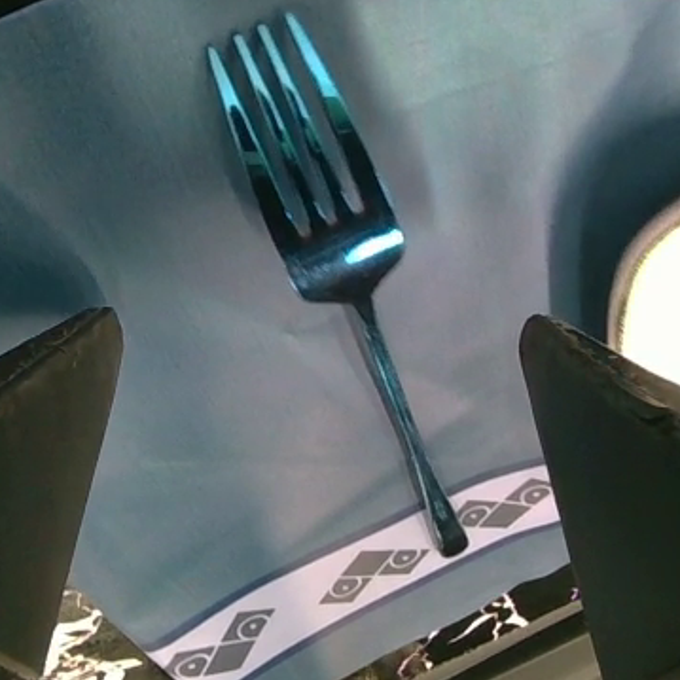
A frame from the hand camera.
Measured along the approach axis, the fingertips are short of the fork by 1.4 cm.
